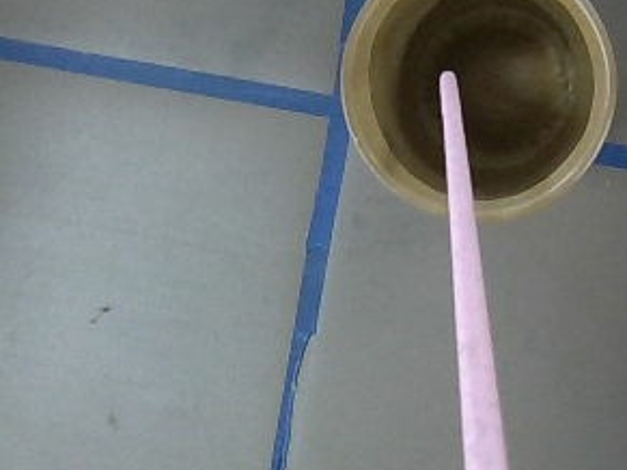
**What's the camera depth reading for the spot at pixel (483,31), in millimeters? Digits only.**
400

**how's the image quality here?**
a bit soft and grainy, with dull lighting

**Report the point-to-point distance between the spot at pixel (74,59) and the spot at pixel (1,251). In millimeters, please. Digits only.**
96

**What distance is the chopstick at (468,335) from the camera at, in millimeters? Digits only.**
189

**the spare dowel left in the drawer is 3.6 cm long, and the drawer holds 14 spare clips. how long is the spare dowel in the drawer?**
the spare dowel is 3.6 cm long.

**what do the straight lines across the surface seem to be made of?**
they look like strips of blue adhesive tape.

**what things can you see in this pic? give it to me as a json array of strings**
["pink tapered stick", "round tan container", "blue tape lines", "grey surface"]

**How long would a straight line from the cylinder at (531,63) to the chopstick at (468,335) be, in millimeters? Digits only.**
234

